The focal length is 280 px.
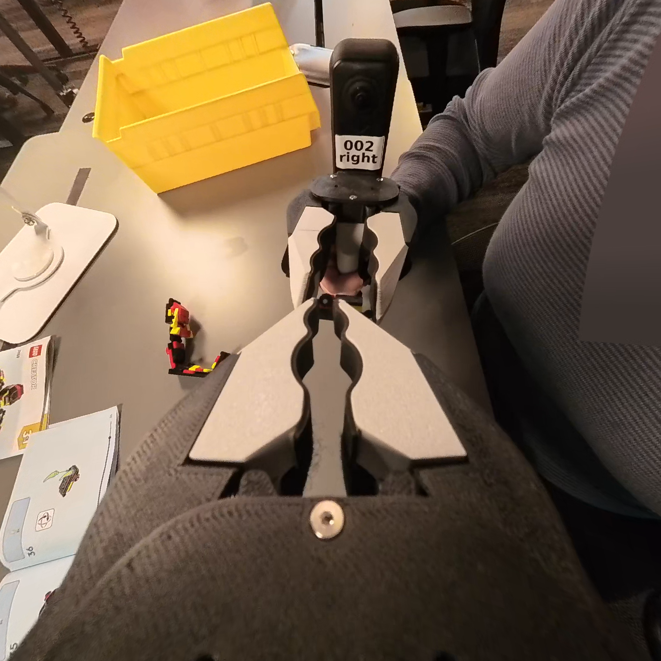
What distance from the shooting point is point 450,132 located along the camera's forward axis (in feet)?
1.085

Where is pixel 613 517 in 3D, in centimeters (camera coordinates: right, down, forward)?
(33.6, 22.3, 32.9)

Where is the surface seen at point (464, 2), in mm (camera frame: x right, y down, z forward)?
(845, -2068, 1749)

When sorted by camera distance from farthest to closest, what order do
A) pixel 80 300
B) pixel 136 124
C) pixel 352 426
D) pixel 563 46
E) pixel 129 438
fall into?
pixel 80 300 → pixel 136 124 → pixel 129 438 → pixel 563 46 → pixel 352 426

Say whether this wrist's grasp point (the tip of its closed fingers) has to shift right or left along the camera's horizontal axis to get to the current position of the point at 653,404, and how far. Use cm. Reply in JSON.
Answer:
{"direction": "right", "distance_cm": 20.7}

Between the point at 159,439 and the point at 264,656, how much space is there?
0.048 meters

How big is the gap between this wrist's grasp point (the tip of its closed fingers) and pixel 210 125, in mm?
384

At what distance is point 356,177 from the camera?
0.239 m

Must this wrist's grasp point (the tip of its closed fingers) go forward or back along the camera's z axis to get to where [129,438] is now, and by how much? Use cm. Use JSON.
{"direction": "forward", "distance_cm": 15.2}

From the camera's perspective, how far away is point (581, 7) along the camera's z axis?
0.652 ft

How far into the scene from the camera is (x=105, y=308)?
375 millimetres

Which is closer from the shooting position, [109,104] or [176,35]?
[109,104]

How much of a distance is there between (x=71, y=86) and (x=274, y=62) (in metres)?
2.713

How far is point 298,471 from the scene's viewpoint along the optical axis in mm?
271

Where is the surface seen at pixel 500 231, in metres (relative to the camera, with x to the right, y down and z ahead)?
(0.169, -0.098, 0.276)

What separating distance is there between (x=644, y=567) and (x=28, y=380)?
75.6 centimetres

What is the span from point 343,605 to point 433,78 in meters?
1.183

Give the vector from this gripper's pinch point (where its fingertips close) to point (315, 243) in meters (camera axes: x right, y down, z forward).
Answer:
(-0.010, -0.042, 0.030)

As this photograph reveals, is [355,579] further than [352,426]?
No

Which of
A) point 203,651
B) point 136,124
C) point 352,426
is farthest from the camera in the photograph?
point 136,124

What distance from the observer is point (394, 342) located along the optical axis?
0.337 ft

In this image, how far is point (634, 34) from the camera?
0.173 meters

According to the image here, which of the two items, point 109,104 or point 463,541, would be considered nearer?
point 463,541

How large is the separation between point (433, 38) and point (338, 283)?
937mm

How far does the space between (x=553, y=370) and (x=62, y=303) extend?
59.1cm

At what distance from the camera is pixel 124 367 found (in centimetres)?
33.8

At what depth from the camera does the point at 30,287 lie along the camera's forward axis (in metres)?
0.398
